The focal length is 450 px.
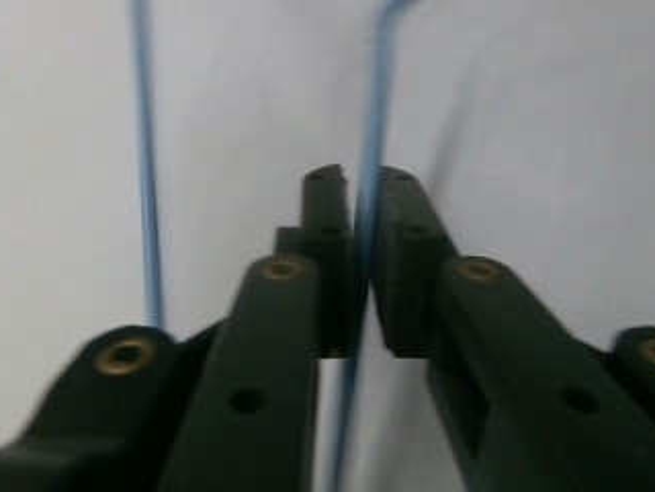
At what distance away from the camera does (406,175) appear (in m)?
0.102

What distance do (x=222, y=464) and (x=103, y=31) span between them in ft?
0.647

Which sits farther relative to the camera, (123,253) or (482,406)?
(123,253)

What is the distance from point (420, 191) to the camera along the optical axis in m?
0.094

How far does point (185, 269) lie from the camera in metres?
0.139

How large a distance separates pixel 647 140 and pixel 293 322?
0.104 metres

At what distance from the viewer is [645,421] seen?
0.045 meters

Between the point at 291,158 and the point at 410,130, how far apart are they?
3.7 cm

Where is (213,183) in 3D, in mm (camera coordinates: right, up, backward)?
(-37, 20, -145)

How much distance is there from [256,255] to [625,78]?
11.1cm

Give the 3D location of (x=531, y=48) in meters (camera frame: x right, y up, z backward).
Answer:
(0.058, 0.057, -0.126)

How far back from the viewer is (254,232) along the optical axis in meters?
0.135

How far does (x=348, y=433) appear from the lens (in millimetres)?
111

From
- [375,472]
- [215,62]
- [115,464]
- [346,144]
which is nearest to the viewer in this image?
[115,464]

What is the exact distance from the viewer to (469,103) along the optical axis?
0.127 metres

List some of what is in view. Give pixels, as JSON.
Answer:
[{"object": "blue wire", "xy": [367, 195]}]

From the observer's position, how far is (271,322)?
2.44 inches

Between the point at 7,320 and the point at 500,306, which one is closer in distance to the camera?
the point at 500,306
